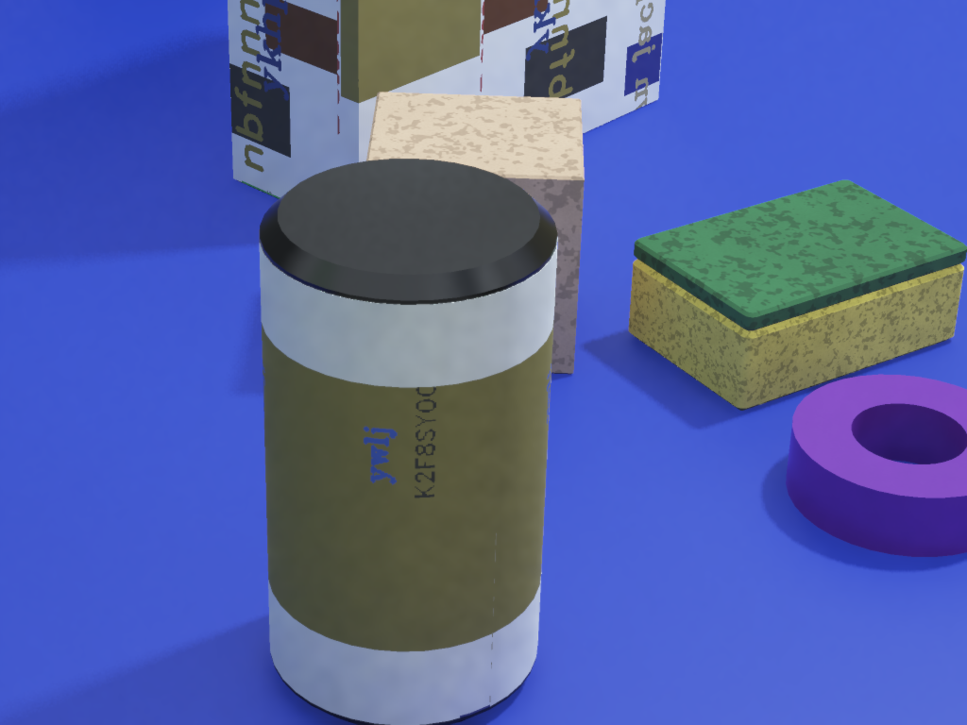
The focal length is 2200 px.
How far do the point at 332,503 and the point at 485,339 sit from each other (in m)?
0.053

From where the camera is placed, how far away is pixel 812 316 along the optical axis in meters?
0.649

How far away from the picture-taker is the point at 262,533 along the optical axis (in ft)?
1.936

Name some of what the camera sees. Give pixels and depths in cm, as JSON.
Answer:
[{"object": "sponge", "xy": [794, 292], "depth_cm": 64.6}]

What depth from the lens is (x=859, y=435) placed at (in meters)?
0.621

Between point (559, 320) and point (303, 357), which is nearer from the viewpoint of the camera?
point (303, 357)

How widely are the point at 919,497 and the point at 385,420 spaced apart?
0.174m

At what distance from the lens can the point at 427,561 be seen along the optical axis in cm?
49.2

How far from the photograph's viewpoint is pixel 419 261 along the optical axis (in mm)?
465

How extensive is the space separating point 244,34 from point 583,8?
0.127m

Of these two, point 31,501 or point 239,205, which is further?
point 239,205

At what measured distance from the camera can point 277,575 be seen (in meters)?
0.516

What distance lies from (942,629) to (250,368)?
225mm

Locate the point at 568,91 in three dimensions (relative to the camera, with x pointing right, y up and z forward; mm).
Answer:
(31, 99, 805)

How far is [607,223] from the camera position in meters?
0.758

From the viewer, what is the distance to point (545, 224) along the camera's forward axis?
1.590 ft

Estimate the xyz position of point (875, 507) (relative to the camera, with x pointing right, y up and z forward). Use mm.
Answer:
(104, -39, 584)

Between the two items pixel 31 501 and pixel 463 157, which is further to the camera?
pixel 463 157
